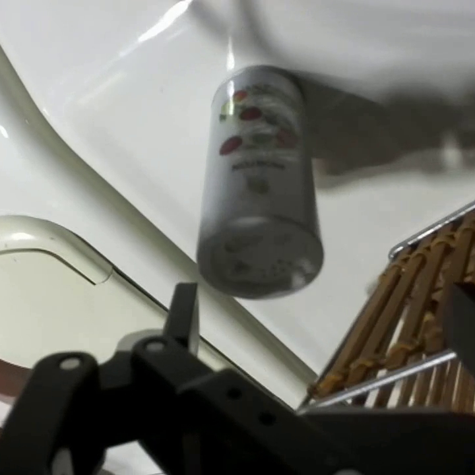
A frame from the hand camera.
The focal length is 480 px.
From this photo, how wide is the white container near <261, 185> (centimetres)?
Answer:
Probably around 3.8 centimetres.
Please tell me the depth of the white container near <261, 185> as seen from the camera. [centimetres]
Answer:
I'd say 15.4 centimetres.
